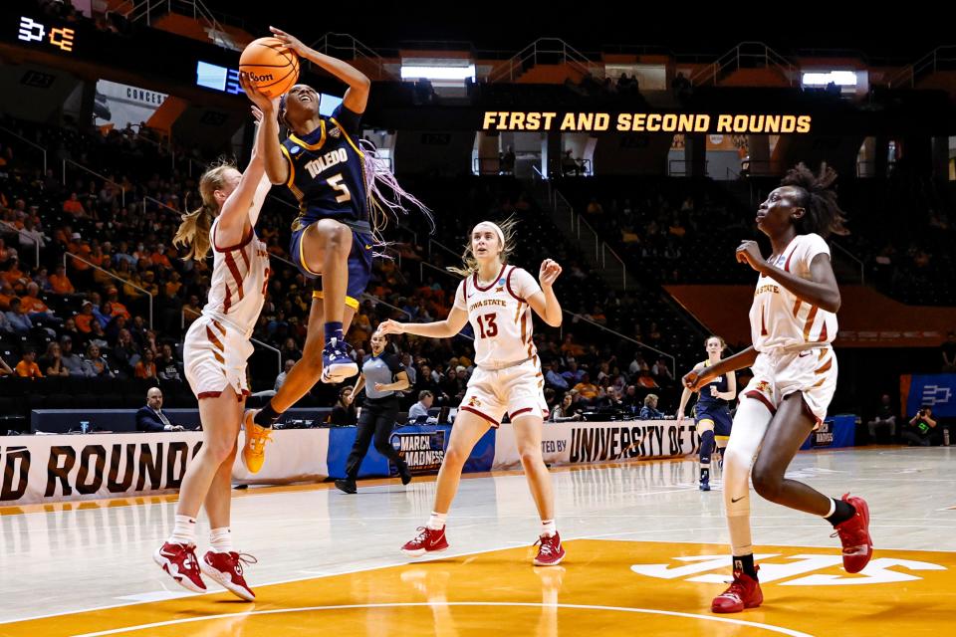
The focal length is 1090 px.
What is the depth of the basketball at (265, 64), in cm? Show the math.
Opposite edges: (249, 43), (290, 88)
True size ≈ 30.6 cm
Size in pixels = √((290 - 249)² + (88 - 43)²) = 61 px
Distance = focal length × true size / size in pixels = 1090 × 30.6 / 61 = 546.8 cm
